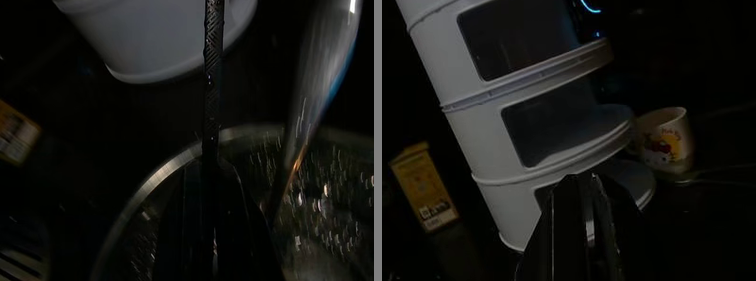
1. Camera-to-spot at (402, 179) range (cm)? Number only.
65.0
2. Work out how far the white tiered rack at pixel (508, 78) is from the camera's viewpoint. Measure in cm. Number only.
41.4
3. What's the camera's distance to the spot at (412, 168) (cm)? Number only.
65.4
